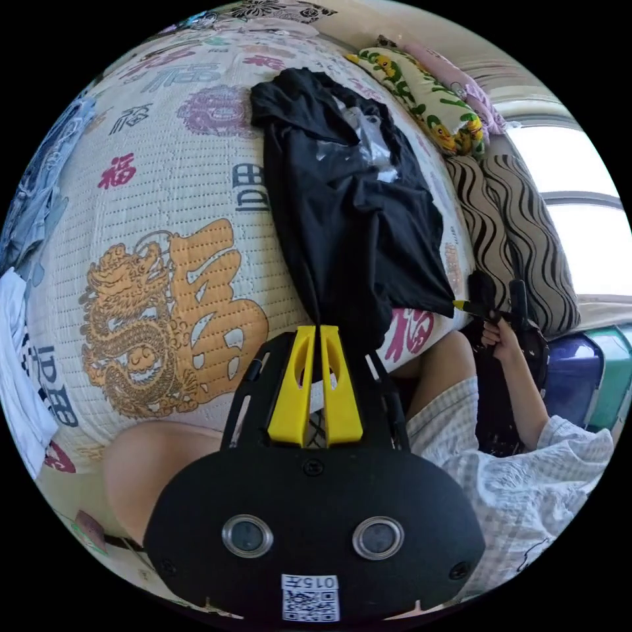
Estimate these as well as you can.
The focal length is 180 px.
* **measured distance the black t-shirt @ (342, 217) to pixel (435, 324):** 407 mm
* **dist pixel (414, 363) to pixel (288, 176):** 672 mm
* **estimated 3D distance, pixel (224, 201) to pixel (245, 313):** 143 mm
* **measured depth of pixel (414, 363):** 623 mm
